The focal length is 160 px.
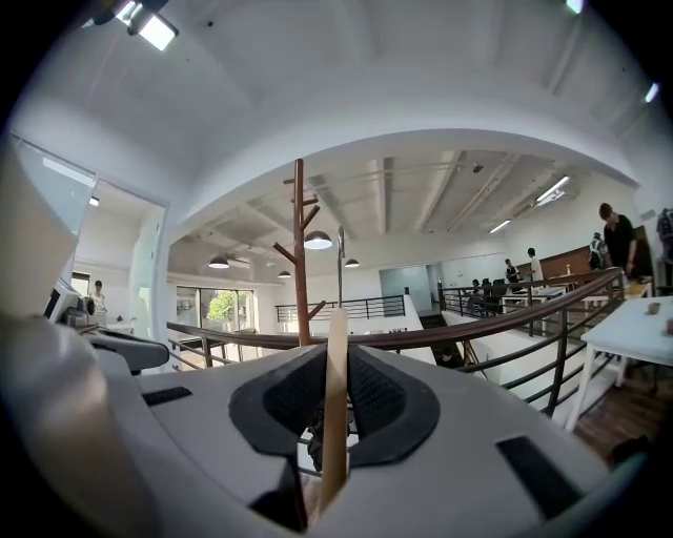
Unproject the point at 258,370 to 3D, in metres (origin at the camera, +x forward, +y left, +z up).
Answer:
(0.063, 0.038, -0.049)

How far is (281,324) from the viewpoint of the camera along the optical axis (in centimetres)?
686.4

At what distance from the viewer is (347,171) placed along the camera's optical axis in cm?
311.3

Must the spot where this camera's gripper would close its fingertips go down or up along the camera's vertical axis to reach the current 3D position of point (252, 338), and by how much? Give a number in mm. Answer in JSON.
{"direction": "down", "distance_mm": 461}

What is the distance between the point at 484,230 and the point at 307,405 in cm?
778.6

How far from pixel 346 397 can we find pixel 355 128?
1.405 m

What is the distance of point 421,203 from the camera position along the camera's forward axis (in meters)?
4.361

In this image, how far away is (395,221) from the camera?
5397mm

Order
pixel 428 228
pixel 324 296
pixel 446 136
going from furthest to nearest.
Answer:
pixel 324 296, pixel 428 228, pixel 446 136

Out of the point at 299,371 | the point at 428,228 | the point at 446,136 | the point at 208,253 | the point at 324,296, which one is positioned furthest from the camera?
the point at 324,296

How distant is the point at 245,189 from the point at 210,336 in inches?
53.65

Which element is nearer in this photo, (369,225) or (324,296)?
(369,225)

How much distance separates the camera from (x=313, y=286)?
23.281ft

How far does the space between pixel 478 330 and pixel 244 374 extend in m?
0.943

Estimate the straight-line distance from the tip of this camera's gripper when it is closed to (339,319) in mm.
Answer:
18

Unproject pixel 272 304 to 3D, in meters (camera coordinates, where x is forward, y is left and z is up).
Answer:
(6.987, 3.055, -1.724)

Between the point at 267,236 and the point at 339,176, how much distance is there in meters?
3.059

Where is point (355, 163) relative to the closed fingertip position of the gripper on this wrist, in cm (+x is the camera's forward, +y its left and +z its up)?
(101.1, -14.4, 87.2)

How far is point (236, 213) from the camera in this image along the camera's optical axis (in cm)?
347.5

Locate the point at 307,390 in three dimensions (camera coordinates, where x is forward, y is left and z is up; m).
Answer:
(0.078, 0.018, -0.072)

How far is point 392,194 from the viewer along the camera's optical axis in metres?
4.053

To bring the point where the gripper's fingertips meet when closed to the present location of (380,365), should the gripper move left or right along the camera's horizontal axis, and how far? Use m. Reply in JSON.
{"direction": "right", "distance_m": 0.029}

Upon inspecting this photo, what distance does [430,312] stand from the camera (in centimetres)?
581.9

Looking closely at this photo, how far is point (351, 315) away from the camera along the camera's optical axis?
21.790 feet

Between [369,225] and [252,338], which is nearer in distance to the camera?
[252,338]

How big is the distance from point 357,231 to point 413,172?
10.176 feet

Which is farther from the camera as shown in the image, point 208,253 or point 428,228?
point 428,228
